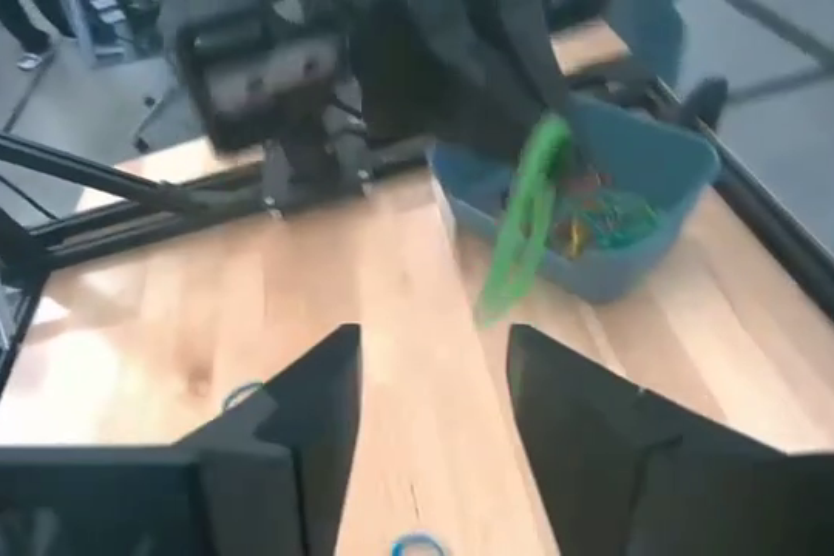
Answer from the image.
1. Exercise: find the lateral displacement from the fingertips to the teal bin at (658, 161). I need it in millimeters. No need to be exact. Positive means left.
-220
